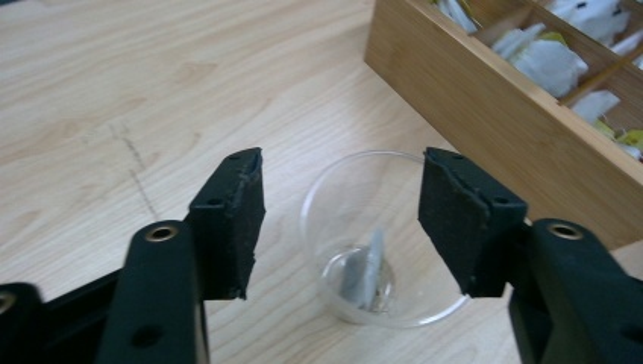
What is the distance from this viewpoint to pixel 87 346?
67 millimetres

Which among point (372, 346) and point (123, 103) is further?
point (123, 103)

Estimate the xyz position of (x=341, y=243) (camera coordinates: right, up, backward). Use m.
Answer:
(0.015, -0.041, -0.217)

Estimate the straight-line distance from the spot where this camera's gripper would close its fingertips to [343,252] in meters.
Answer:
0.11

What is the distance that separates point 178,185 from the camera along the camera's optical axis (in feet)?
0.76

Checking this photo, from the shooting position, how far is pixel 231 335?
0.615 feet

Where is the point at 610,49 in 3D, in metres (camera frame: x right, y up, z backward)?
(0.189, 0.086, -0.212)

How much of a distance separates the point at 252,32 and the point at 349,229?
21.7 cm

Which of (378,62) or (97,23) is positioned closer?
(378,62)

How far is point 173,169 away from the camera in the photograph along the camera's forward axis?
0.778 ft

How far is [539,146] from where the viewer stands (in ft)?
0.65

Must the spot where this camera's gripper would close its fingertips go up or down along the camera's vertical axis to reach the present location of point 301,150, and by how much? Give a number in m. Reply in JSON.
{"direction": "up", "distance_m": 0.030}

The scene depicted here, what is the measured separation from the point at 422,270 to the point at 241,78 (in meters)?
0.21

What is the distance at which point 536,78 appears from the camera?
0.22 meters

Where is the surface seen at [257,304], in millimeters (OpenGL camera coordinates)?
(-38, -74, -196)

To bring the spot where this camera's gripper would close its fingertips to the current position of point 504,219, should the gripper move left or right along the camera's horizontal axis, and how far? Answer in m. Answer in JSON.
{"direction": "right", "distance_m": 0.032}

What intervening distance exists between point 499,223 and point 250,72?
0.851ft

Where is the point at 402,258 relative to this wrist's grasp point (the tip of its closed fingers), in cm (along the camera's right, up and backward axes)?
(4.3, -4.4, -10.2)

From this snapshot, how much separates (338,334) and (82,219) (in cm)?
18.1

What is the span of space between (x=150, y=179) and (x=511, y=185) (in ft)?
0.84

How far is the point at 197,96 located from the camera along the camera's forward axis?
272 mm

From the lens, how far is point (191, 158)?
242mm

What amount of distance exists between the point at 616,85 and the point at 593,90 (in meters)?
0.02

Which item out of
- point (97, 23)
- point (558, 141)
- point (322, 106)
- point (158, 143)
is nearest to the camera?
point (558, 141)

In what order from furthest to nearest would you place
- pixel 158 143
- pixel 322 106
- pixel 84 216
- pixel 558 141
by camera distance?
pixel 322 106, pixel 158 143, pixel 84 216, pixel 558 141

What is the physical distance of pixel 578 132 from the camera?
0.18m
